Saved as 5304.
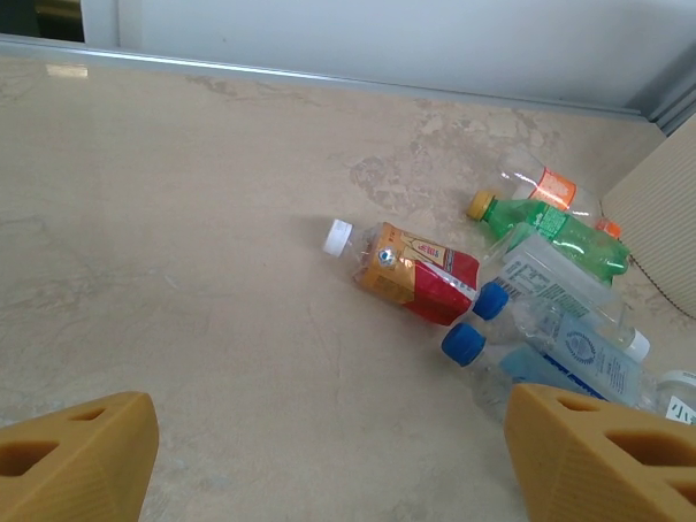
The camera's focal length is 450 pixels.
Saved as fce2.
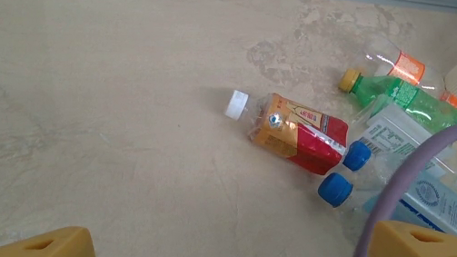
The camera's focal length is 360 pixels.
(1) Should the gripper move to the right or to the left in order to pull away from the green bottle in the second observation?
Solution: left
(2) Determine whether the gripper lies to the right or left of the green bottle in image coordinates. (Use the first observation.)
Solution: left
